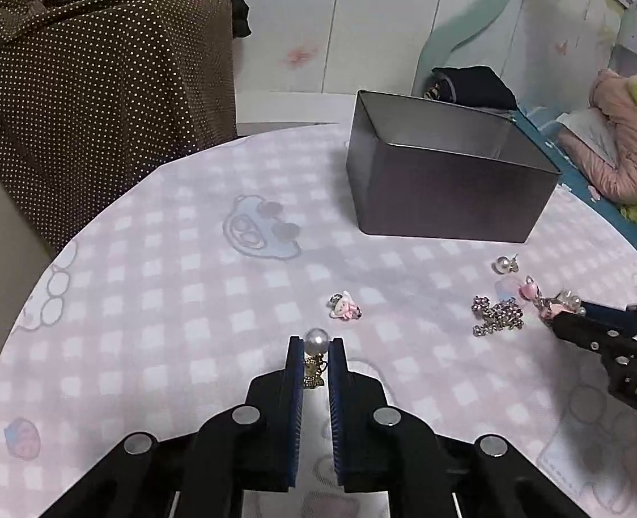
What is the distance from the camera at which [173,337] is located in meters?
0.164

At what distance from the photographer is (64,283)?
0.175 meters

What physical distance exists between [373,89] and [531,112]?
0.775 meters

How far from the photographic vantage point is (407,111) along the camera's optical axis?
0.259 meters

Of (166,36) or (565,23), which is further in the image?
(565,23)

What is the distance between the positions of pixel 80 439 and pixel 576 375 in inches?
10.84

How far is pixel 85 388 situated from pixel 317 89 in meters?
1.354

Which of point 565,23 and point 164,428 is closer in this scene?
point 164,428

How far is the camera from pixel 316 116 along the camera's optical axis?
1.097m

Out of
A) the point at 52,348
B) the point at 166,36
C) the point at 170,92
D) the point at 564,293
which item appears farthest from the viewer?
the point at 170,92

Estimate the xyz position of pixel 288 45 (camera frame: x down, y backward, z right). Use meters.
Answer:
(-0.791, -1.117, -0.109)

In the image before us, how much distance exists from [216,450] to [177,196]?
0.214 metres

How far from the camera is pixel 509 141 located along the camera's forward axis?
262 mm

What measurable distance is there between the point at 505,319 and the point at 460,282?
0.038m

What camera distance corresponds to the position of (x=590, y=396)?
0.153 m

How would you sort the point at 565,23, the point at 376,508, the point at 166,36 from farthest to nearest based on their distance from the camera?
the point at 565,23 → the point at 166,36 → the point at 376,508

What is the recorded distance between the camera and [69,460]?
0.353 feet

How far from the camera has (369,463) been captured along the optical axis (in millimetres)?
68

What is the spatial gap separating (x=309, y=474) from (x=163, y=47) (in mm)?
575

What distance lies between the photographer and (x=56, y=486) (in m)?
0.097

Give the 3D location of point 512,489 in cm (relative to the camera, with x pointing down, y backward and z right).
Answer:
(4.7, -5.1, 4.0)

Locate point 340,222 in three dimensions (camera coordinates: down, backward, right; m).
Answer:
(-0.025, -0.239, 0.015)

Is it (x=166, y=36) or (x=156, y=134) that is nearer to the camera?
(x=166, y=36)
